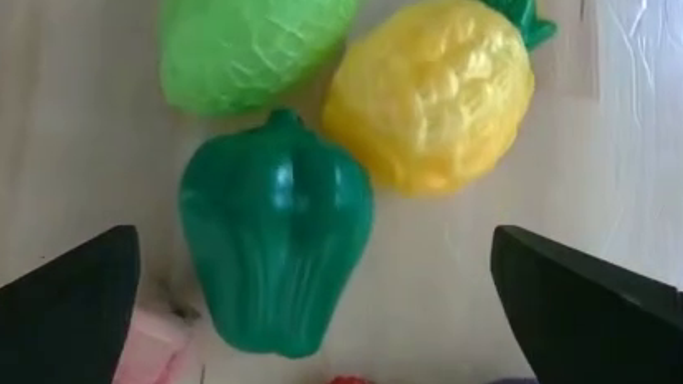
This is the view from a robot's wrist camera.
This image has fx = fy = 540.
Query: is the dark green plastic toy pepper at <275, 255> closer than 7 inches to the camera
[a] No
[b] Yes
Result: b
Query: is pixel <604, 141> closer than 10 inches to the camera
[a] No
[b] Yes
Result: b
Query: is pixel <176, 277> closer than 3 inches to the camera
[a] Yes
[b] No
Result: b
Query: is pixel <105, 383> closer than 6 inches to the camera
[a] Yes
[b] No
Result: a
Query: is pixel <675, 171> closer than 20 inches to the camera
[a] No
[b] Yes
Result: b
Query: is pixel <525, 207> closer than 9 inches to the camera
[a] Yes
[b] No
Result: a
